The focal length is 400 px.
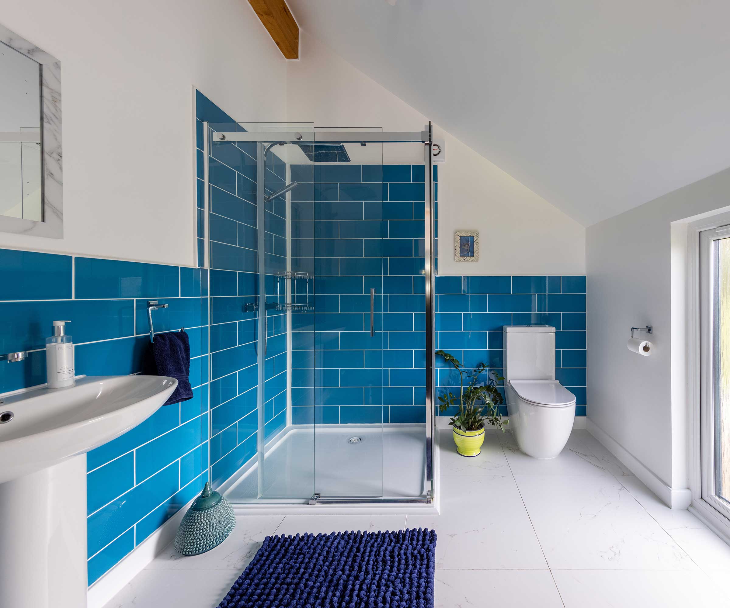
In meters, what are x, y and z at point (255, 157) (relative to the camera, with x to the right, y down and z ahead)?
(-0.57, -0.75, 2.04)

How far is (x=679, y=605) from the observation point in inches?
54.9

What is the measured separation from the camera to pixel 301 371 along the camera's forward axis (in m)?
2.01

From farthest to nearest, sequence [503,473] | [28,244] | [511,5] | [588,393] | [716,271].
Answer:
[588,393] → [503,473] → [716,271] → [511,5] → [28,244]

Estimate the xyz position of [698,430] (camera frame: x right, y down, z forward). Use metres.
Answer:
(1.64, 0.63, 1.95)

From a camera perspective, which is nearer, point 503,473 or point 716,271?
point 716,271

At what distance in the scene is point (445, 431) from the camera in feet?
10.2

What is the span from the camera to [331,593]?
1418 mm

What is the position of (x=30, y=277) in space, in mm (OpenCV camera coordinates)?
(-937, -75, 1108)

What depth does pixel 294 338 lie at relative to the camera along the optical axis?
202 centimetres

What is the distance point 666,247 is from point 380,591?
2.05 meters

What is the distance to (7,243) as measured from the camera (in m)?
1.04

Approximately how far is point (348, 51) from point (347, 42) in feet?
0.50

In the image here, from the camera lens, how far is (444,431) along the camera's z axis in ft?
10.2

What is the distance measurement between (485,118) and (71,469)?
8.30ft

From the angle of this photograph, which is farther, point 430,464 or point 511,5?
point 430,464

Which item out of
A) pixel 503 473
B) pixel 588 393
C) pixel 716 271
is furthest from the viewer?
pixel 588 393

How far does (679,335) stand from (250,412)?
88.0 inches

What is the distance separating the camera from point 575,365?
3051 mm

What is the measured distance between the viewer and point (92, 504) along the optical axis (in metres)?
1.31

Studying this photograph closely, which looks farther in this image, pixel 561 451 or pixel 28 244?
pixel 561 451

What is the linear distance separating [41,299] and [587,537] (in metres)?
2.30

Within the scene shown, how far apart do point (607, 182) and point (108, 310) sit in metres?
2.47
